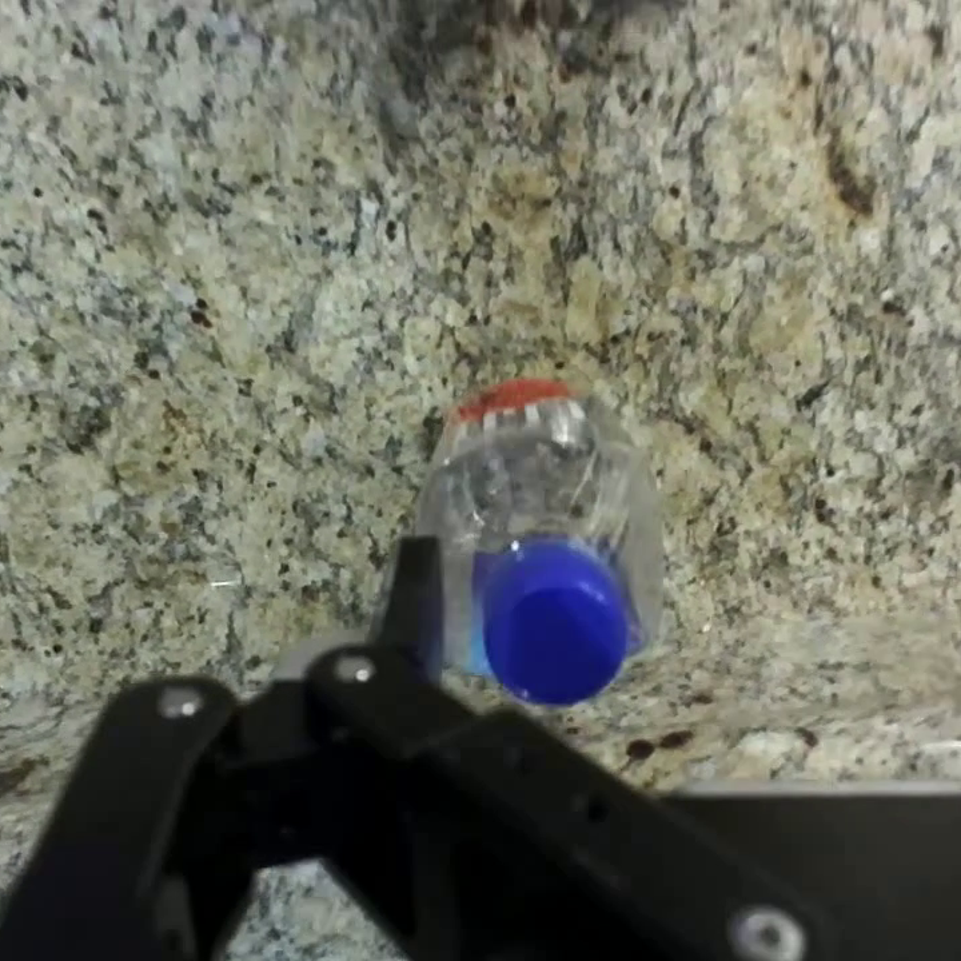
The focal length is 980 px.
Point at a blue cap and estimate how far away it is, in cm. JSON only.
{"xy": [551, 589], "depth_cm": 19.7}
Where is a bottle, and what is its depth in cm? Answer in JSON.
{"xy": [539, 505], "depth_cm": 23.4}
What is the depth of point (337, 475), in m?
0.373
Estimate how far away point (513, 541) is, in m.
0.221
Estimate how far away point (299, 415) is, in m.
0.367
